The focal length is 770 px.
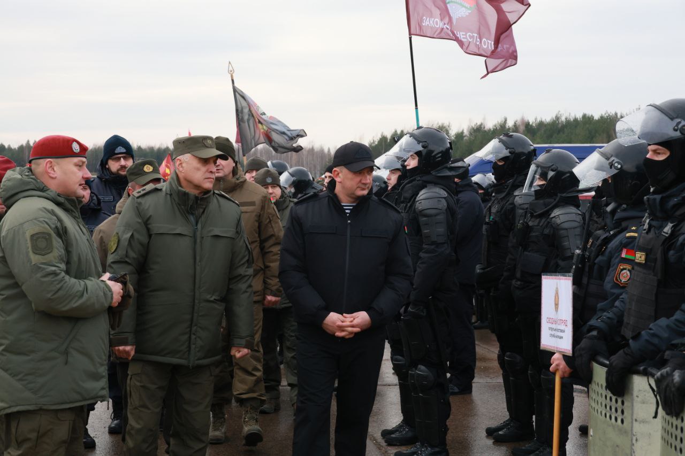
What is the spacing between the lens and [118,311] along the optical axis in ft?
13.9

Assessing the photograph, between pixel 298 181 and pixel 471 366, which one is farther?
pixel 298 181

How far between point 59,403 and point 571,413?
3.56m

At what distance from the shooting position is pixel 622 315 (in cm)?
398

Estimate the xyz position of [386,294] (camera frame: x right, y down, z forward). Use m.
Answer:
(0.27, 0.41, 4.75)

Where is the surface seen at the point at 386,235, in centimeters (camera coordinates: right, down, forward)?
(27, 5, 480)

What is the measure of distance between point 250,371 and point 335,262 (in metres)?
1.85

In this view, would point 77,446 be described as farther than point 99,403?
No

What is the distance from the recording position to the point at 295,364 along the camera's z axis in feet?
22.6

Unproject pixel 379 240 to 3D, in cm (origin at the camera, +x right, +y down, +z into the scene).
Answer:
(23, 8, 477)

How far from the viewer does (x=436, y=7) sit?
11.8 meters

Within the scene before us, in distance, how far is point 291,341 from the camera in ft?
22.8

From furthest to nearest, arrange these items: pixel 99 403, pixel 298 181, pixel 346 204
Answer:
1. pixel 298 181
2. pixel 99 403
3. pixel 346 204

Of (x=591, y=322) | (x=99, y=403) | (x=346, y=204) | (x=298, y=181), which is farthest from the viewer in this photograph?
(x=298, y=181)

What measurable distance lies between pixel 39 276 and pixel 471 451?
363 cm

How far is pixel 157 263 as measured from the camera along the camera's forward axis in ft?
14.8

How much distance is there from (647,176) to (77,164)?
2989 millimetres

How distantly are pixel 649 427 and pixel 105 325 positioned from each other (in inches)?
107

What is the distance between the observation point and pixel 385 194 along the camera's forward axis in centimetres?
877

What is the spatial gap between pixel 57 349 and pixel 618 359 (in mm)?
2669

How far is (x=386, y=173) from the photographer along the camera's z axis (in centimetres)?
1273

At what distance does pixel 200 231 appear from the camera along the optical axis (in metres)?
4.61

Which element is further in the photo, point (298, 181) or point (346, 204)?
point (298, 181)
